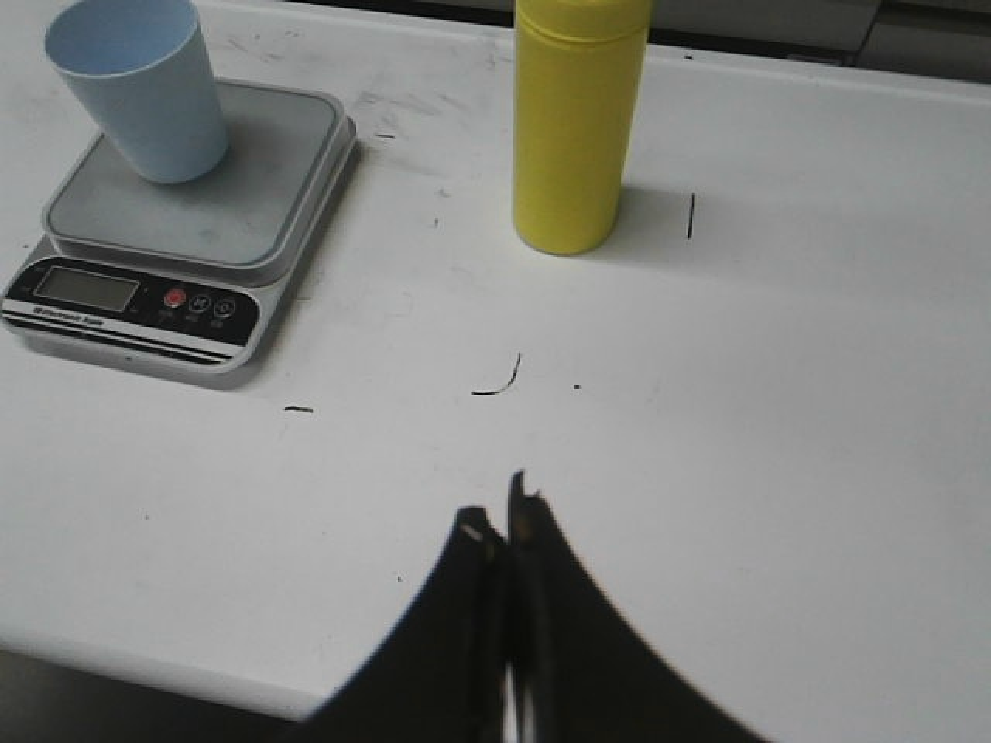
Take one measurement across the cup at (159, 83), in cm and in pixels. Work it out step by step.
True size ≈ 6.5 cm
Endpoints: (82, 104), (210, 70)
Apparent size = sqrt((210 - 82)^2 + (104 - 70)^2) = 132 px
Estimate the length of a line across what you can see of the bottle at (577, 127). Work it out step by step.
True size ≈ 6.2 cm
Endpoints: (513, 127), (630, 128)
Apparent size = sqrt((630 - 513)^2 + (128 - 127)^2) = 117 px
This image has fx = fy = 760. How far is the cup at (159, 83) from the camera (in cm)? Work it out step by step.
Depth = focal length * true size / apparent size = 760 * 6.5 / 132 = 37.4 cm
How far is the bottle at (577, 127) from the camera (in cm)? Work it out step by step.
Depth = focal length * true size / apparent size = 760 * 6.2 / 117 = 40.3 cm
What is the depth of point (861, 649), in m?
0.334
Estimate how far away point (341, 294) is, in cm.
44.4
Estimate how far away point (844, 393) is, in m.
0.405
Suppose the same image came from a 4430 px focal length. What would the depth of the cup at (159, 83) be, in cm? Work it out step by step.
Depth = focal length * true size / apparent size = 4430 * 6.5 / 132 = 218.1 cm
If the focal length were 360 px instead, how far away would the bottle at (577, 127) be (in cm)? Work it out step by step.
Depth = focal length * true size / apparent size = 360 * 6.2 / 117 = 19.1 cm
